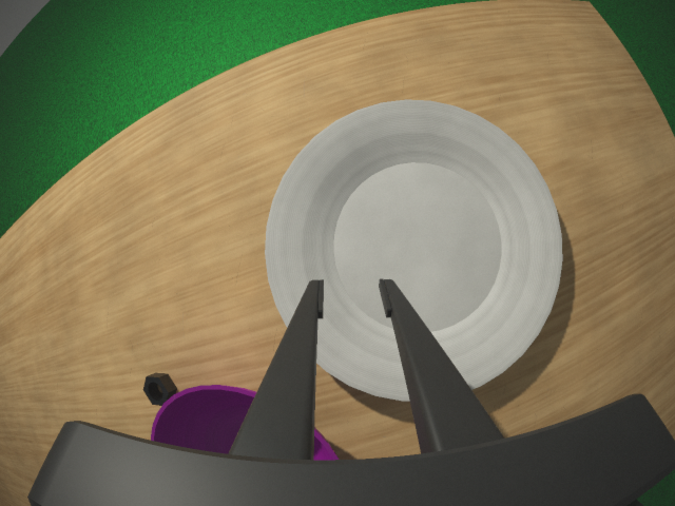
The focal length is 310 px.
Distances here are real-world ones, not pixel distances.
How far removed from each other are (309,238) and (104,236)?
210 mm

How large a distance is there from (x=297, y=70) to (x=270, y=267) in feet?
0.551

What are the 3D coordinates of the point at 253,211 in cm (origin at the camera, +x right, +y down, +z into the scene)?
(-6.3, -3.1, 22.7)

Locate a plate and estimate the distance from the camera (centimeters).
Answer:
(420,232), 20.7 centimeters

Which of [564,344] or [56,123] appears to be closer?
[564,344]

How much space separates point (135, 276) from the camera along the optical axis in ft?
0.777

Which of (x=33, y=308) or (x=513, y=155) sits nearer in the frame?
(x=513, y=155)

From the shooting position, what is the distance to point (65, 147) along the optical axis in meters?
1.295

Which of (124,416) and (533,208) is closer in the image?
(533,208)

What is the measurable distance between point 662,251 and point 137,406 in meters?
0.517

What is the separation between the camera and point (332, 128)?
20.6cm

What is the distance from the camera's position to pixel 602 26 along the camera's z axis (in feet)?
0.658

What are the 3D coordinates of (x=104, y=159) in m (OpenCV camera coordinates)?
(-0.243, -0.098, 0.255)

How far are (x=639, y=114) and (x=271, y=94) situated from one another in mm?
368

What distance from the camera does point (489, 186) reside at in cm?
20.0

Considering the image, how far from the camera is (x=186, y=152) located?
0.787 feet

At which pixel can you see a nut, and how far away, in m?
(154, 389), 0.221 m

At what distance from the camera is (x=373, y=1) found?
1.121 m

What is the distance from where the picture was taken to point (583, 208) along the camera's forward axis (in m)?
0.196
